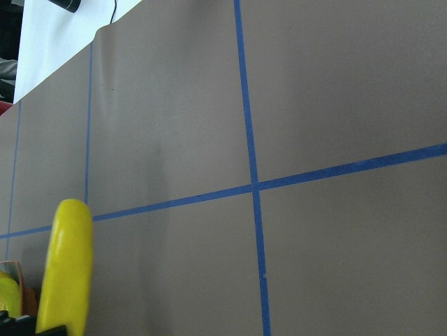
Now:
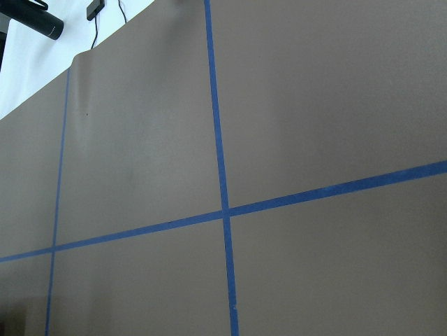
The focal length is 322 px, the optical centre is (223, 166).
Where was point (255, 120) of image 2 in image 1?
[285, 95]
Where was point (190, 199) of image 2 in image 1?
[219, 173]
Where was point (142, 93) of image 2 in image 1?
[167, 67]
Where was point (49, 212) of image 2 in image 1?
[79, 185]
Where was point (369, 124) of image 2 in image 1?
[405, 98]
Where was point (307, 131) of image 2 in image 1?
[339, 106]
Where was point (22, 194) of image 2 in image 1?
[51, 167]
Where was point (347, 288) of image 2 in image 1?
[377, 259]
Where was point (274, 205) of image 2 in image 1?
[304, 179]
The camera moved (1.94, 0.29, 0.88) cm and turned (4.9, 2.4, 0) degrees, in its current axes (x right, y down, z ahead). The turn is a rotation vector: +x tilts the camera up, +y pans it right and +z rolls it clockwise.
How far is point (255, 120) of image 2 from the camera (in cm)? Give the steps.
In image 1: (285, 95)
Lens distortion: small
Corrected for the turn = (285, 95) rotated by (-4.9, -2.4, 0) degrees = (270, 124)
Disparity in x = 270 − 255 = 15 px
Pixels from centre = 270 − 223 = 47 px
Depth = (focal length × move right − pixels from centre × move ahead) / disparity = (322 × 1.94 − 47 × 0.88) / 15 = (624.68 − 41.36) / 15 = 583.32 / 15 = 38.9 cm
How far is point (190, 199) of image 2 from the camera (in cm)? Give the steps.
In image 1: (219, 173)
Lens distortion: small
Corrected for the turn = (219, 173) rotated by (-4.9, -2.4, 0) degrees = (205, 201)
Disparity in x = 205 − 190 = 15 px
Pixels from centre = 205 − 223 = -18 px
Depth = (focal length × move right − pixels from centre × move ahead) / disparity = (322 × 1.94 − (-18) × 0.88) / 15 = (624.68 − (-15.84)) / 15 = 640.52 / 15 = 42.7 cm
